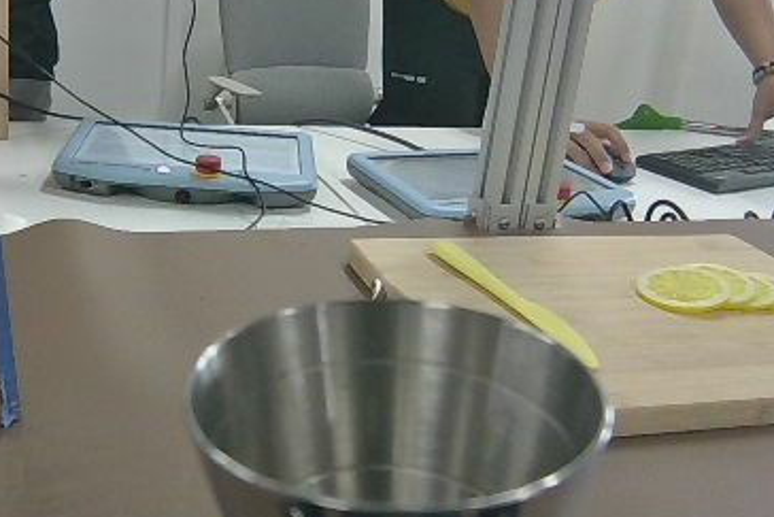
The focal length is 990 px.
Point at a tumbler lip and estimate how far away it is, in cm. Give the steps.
Location: (592, 447)
Endpoints: (186, 408), (613, 408)
Span in the image = 613 - 186 = 427 px
True span ≈ 8.0 cm
Distance from the camera = focal length · true span / span in the image = 990 · 8.0 / 427 = 18.5 cm
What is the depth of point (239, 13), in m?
2.40
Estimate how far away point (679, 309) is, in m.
0.62
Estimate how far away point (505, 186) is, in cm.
76.3
